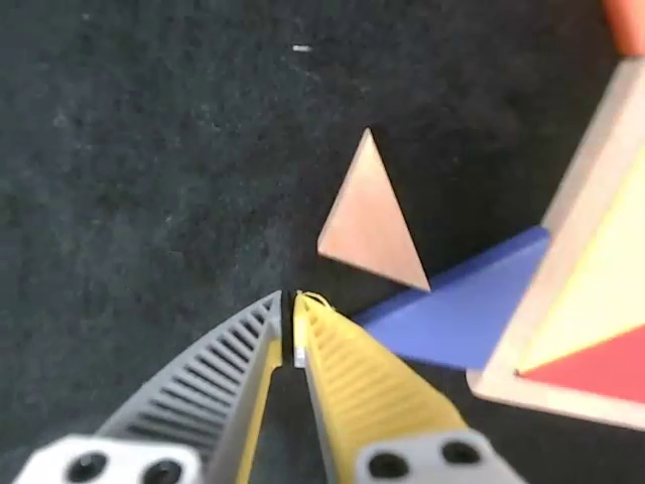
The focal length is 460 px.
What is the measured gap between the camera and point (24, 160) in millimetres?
122

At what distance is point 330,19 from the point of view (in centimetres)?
10.8

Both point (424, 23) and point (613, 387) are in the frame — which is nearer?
point (424, 23)

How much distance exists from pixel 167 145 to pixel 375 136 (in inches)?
2.14

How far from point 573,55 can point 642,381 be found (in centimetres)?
10.4

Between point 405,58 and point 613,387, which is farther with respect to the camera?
point 613,387

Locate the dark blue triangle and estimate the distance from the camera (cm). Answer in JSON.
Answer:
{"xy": [454, 314], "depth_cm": 13.2}

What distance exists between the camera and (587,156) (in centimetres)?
11.8

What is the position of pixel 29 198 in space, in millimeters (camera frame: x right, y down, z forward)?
(-77, -10, 126)

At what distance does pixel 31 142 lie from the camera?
0.394 feet

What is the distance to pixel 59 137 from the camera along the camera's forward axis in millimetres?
120

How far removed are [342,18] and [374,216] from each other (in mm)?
50

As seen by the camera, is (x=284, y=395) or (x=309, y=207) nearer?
(x=309, y=207)

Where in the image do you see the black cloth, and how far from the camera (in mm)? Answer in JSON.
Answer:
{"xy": [152, 152], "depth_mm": 121}

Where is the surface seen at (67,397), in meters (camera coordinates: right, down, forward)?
(-0.083, 0.055, 0.156)

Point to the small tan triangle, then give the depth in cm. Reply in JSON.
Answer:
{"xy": [371, 217], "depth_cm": 12.7}

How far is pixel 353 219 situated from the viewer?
12.7 centimetres

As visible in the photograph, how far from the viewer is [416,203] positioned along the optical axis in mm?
126

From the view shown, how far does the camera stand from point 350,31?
109mm

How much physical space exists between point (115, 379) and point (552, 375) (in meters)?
0.14
